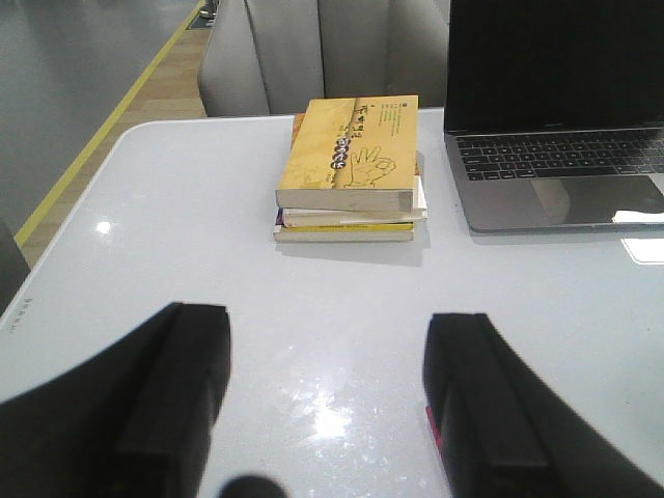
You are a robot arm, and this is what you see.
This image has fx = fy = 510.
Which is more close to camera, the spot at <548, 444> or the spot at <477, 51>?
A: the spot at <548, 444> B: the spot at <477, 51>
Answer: A
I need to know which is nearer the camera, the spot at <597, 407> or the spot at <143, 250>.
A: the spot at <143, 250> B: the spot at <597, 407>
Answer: B
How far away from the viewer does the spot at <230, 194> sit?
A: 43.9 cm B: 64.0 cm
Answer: B
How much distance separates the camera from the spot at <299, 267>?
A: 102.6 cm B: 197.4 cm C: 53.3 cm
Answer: C
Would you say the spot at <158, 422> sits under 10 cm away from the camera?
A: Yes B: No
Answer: A
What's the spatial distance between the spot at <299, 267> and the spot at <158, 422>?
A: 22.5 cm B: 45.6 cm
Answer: B
